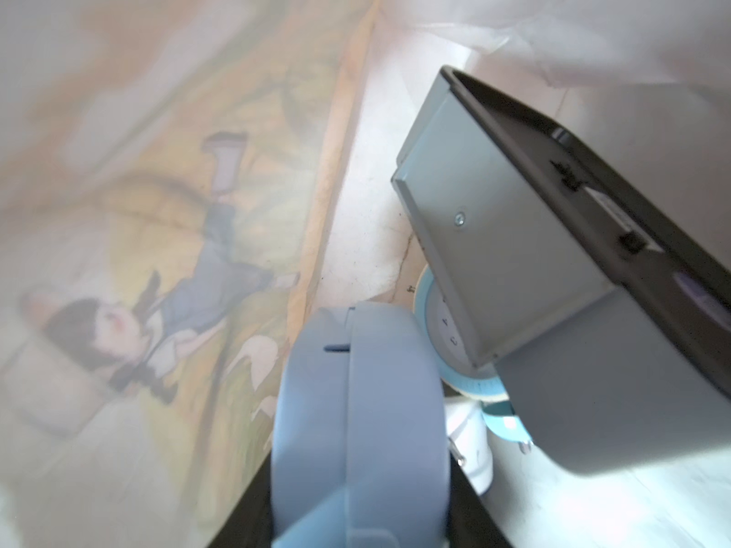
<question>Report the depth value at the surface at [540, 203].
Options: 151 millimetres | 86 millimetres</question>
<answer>86 millimetres</answer>
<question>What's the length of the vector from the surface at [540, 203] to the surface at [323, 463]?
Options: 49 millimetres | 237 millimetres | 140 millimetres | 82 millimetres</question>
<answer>82 millimetres</answer>
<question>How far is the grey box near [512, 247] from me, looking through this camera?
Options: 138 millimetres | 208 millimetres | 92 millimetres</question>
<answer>92 millimetres</answer>
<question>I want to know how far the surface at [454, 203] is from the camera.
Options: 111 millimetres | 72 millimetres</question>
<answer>111 millimetres</answer>
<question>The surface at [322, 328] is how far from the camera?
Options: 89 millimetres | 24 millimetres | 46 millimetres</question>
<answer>89 millimetres</answer>
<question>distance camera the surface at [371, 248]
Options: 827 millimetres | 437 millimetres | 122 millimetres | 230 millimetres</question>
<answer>230 millimetres</answer>
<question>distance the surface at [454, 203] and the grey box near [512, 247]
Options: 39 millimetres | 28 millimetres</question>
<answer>28 millimetres</answer>
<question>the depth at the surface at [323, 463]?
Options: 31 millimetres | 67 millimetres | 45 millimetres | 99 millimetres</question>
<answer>67 millimetres</answer>
